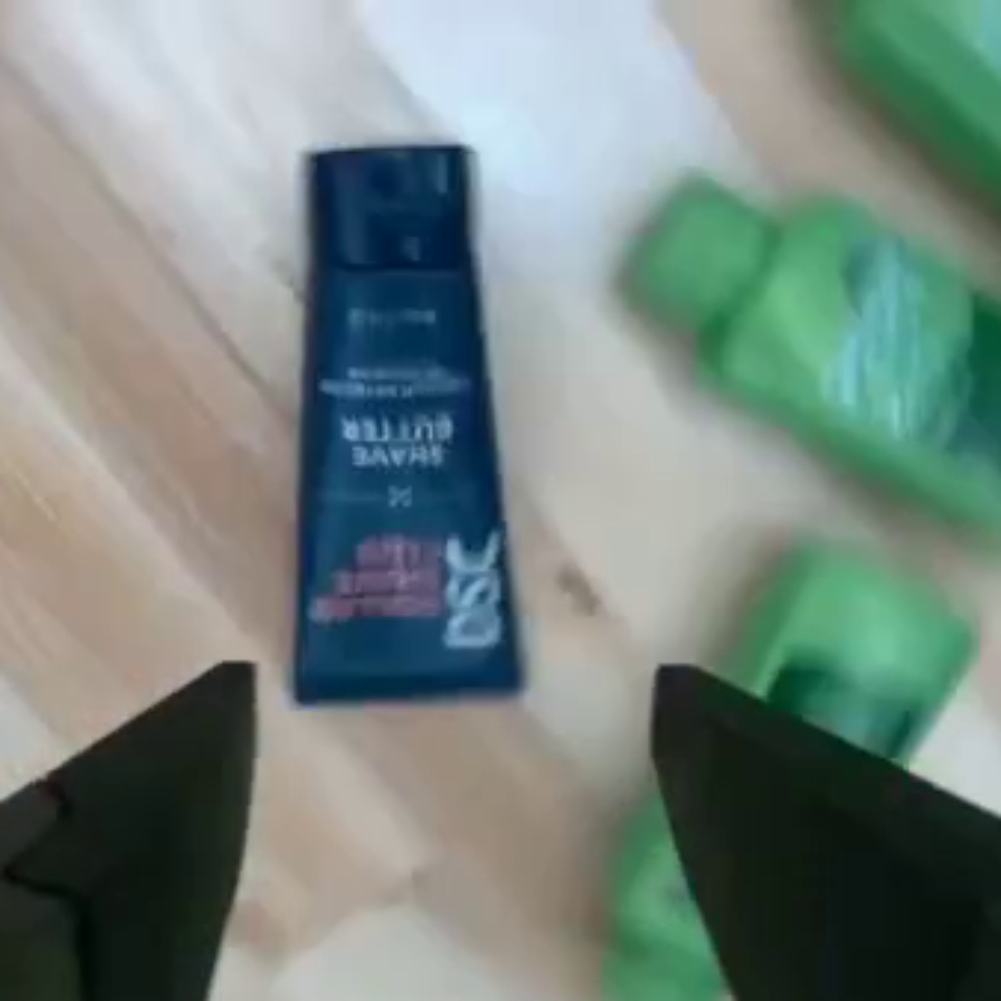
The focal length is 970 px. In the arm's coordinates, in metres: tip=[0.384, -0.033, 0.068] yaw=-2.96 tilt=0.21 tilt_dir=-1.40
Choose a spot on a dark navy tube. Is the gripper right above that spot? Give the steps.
Dark navy tube: pixel (410, 430)
Going straight down, the gripper lands at: (427, 591)
Error right in the picture ≈ -0.004 m
Error up in the picture ≈ 0.028 m
Picture right, in the arm's axes = (cos(yaw), sin(yaw)) = (cos(-2.96), sin(-2.96)) = (-0.984, -0.181)
Picture up, in the arm's axes = (-sin(yaw), cos(yaw)) = (0.181, -0.984)
Move = error right × picture right + error up × picture up = -0.004 × (-0.984, -0.181) + 0.028 × (0.181, -0.984) = (0.009, -0.027) m
Goal = tip + move = (0.384, -0.033) + (0.009, -0.027) = (0.393, -0.060) m
Distance to move = √(0.009² + (-0.027)²) = 0.028 m
Lined up (within 0.02 m)? 0.028 ≥ 0.02, so no
